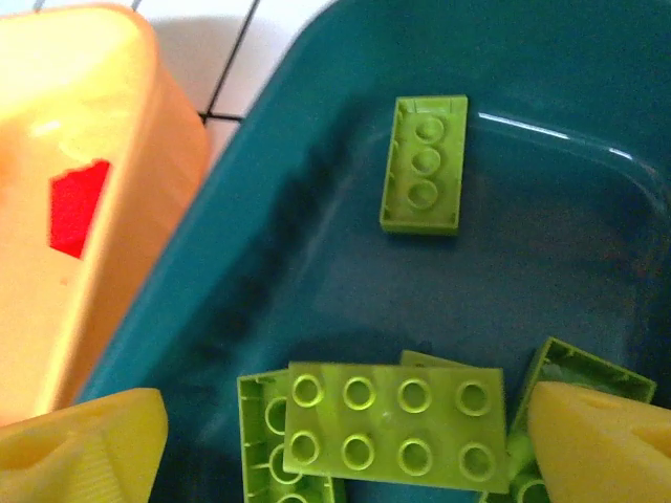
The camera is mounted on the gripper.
Question: What gripper opening do I need for the green brick at [425, 161] (cm)? Just the number.
Answer: 3.1

Question: Camera-to-dark teal tub at [278, 271] range (cm)? Just the number.
Answer: 18.3

Question: Report the depth value at the orange tub at [89, 93]. Use cm. Just the number.
Answer: 24.1

